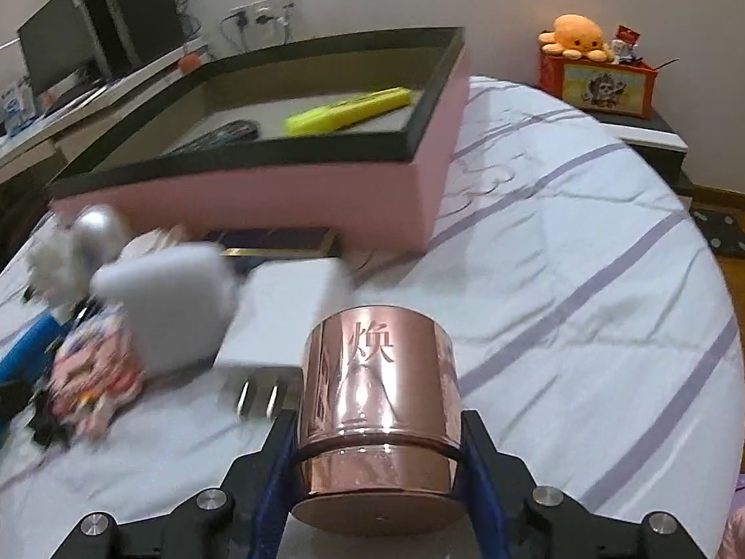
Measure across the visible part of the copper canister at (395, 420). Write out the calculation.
Physical size ≈ 3.8 cm
Opposite edges: (299, 420), (461, 420)
Size in pixels = 461 - 299 = 162 px
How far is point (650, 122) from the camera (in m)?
0.856
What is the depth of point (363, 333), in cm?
10.0
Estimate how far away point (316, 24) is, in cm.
103.1
